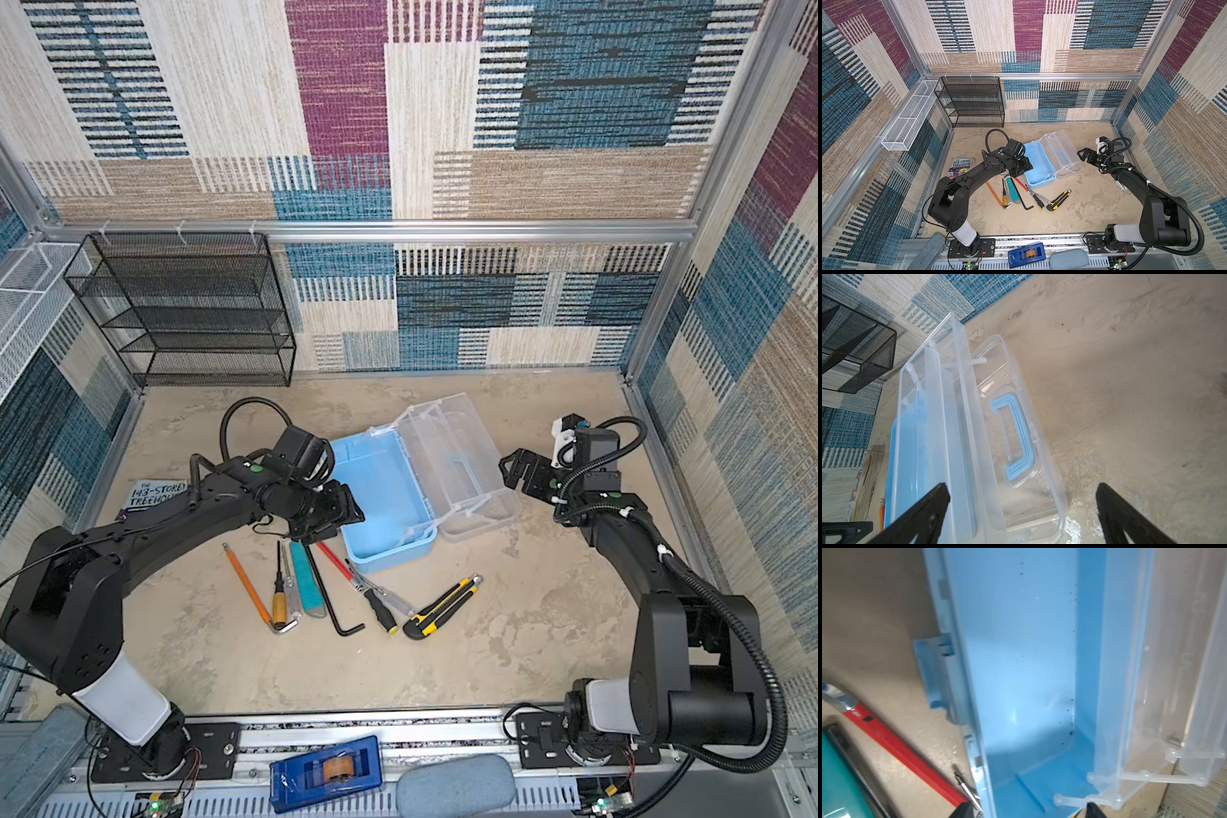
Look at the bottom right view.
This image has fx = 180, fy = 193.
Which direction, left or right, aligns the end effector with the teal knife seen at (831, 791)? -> Left, judging by the image.
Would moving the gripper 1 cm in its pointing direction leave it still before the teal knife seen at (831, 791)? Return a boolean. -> true
